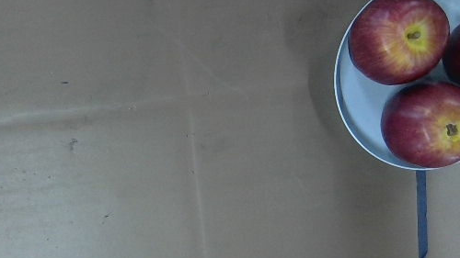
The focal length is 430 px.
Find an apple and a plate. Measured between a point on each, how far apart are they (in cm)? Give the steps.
Apple: at (397, 39), depth ~ 35.1 cm
Plate: at (361, 98), depth ~ 42.0 cm
Offset in the image plane ~ 3.8 cm
Depth offset = 42.0 - 35.1 = 6.9 cm
Straight-line distance = sqrt(offset in the image plane**2 + depth offset**2) = sqrt(3.8**2 + 6.9**2) = 7.9 cm
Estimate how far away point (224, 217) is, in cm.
44.2
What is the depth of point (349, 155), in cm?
43.5
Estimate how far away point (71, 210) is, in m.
0.437
